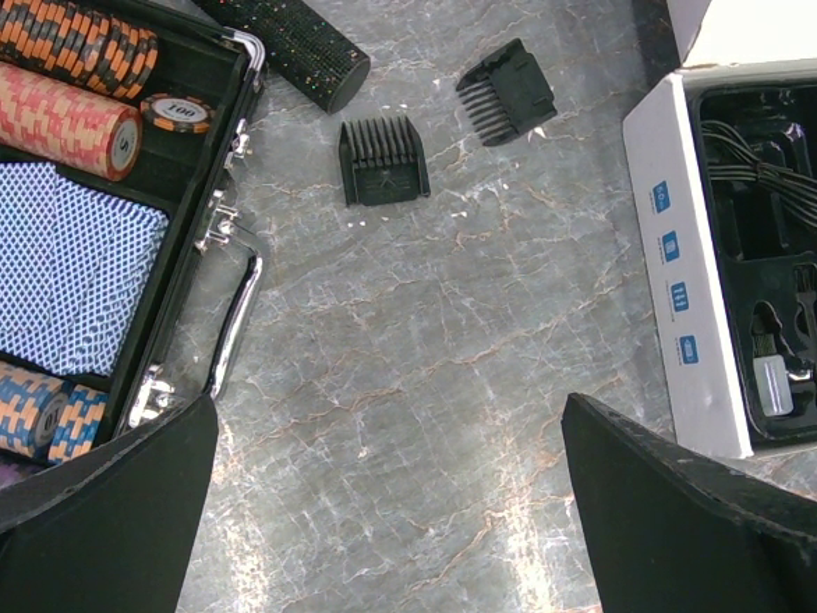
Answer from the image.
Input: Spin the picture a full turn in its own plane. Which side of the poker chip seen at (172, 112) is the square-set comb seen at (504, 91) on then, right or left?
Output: right
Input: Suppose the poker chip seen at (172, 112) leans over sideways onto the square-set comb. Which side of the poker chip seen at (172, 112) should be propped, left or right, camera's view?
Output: right
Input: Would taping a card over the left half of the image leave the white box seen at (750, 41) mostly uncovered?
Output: yes
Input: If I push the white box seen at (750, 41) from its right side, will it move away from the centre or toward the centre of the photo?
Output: toward the centre
